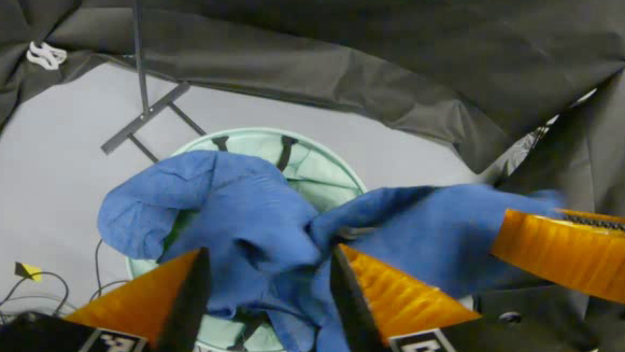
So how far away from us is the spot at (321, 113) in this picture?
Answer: roughly 99.3 cm
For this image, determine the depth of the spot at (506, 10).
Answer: roughly 58.8 cm
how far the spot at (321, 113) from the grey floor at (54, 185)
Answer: roughly 78.2 cm
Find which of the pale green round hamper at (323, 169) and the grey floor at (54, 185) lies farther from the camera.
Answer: the grey floor
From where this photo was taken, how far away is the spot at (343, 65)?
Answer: roughly 87.4 cm
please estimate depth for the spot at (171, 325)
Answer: roughly 9.8 cm
